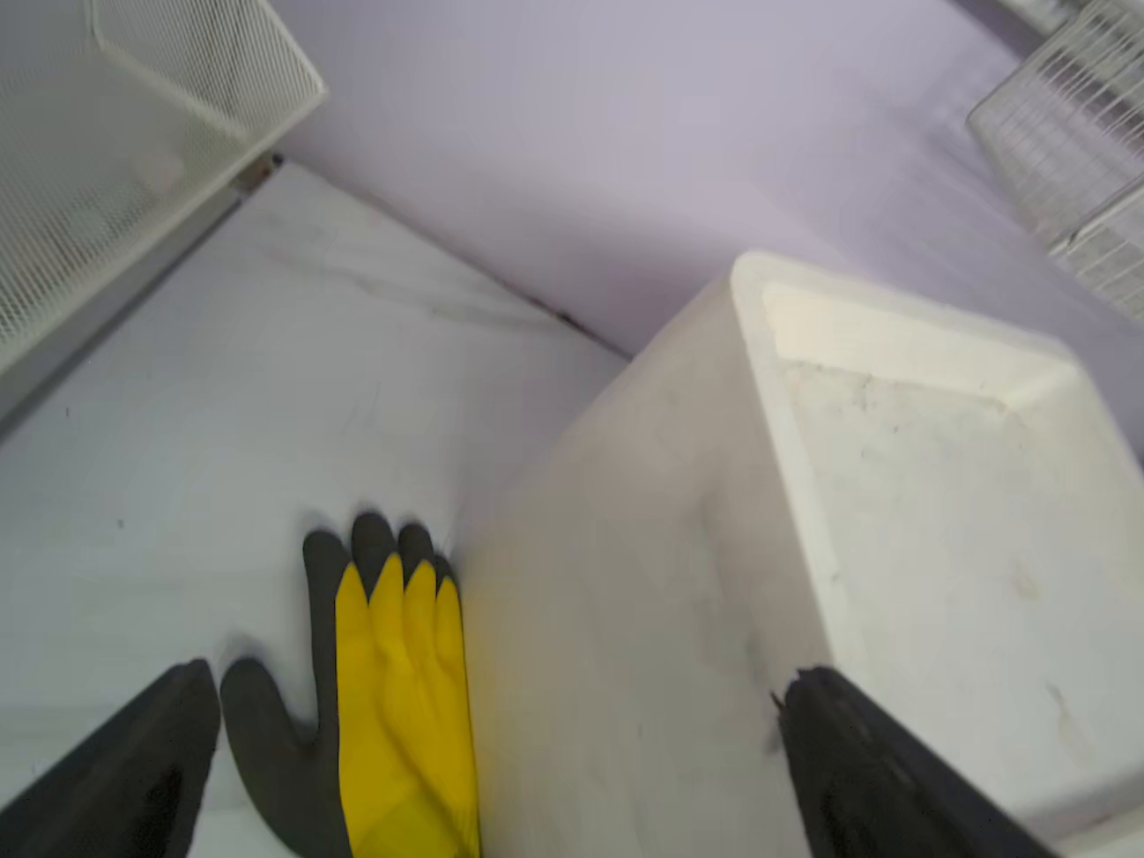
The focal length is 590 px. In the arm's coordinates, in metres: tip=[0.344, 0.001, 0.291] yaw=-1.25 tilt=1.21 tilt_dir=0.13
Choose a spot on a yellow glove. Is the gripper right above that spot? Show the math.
Yellow glove: at (399, 694)
Where the gripper would land: (254, 830)
Offset right in the image ≈ 0.059 m
Offset up in the image ≈ 0.058 m
Image right, in the arm's axes = (cos(yaw), sin(yaw)) = (cos(-1.25), sin(-1.25)) = (0.315, -0.949)
Image up, in the arm's axes = (-sin(yaw), cos(yaw)) = (0.949, 0.315)
Move = offset right × image right + offset up × image up = 0.059 × (0.315, -0.949) + 0.058 × (0.949, 0.315) = (0.074, -0.038) m
Target = tip + move = (0.344, 0.001) + (0.074, -0.038) = (0.418, -0.037) m
Distance to move = √(0.074² + (-0.038)²) = 0.083 m
Lined up (within 0.02 m)? 0.083 ≥ 0.02, so no
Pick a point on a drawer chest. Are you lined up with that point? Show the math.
Drawer chest: at (868, 555)
Where the gripper would land: (254, 830)
Offset right in the image ≈ 0.163 m
Offset up in the image ≈ 0.065 m
Image right, in the arm's axes = (cos(yaw), sin(yaw)) = (cos(-1.25), sin(-1.25)) = (0.315, -0.949)
Image up, in the arm's axes = (-sin(yaw), cos(yaw)) = (0.949, 0.315)
Move = offset right × image right + offset up × image up = 0.163 × (0.315, -0.949) + 0.065 × (0.949, 0.315) = (0.113, -0.134) m
Target = tip + move = (0.344, 0.001) + (0.113, -0.134) = (0.457, -0.133) m
Distance to move = √(0.113² + (-0.134)²) = 0.175 m
Lined up (within 0.02 m)? 0.175 ≥ 0.02, so no
